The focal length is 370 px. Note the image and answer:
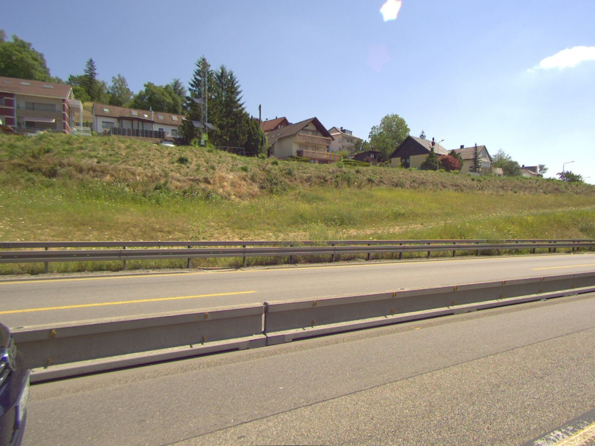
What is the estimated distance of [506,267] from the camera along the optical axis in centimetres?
1367

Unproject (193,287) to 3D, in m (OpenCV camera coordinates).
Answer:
(-2.34, 1.39, 8.20)

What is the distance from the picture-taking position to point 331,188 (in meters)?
44.0

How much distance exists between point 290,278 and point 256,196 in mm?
27181

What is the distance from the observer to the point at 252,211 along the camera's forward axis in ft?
89.8

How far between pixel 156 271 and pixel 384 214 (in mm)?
25786

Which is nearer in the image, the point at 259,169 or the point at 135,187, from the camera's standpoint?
the point at 135,187

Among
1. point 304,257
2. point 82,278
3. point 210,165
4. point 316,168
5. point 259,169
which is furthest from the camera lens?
point 316,168

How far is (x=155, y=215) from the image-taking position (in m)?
23.5

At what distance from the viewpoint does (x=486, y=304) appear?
7032mm

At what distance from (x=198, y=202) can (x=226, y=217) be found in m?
5.01

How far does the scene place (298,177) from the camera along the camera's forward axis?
152 ft

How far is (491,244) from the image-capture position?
20.8 metres

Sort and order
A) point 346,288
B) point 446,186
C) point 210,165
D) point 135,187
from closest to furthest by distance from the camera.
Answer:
point 346,288 → point 135,187 → point 210,165 → point 446,186

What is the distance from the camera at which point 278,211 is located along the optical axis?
2837cm

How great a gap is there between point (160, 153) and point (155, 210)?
1226 centimetres

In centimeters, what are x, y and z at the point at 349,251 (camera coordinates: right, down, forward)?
(228, 121, 1611)

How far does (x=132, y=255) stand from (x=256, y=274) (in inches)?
152

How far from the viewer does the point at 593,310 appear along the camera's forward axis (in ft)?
22.4

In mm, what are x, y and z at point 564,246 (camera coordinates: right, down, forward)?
(19261, 1629, 26494)

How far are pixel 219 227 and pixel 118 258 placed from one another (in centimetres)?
1110

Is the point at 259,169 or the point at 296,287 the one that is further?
the point at 259,169

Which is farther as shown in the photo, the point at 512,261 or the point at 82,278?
the point at 512,261
